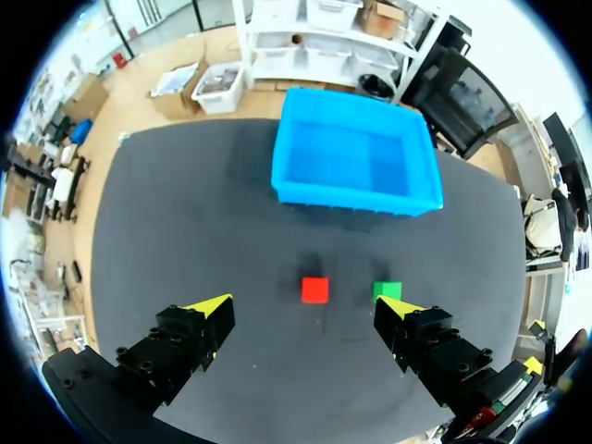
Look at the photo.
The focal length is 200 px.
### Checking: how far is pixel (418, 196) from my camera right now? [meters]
0.267 meters

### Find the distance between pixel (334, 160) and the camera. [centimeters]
29.3 centimeters

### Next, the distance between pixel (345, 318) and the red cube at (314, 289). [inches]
2.9 inches

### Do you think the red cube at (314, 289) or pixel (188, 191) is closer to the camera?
the red cube at (314, 289)

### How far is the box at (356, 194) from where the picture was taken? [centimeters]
21.3 centimeters

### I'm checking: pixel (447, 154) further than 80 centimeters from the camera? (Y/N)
N

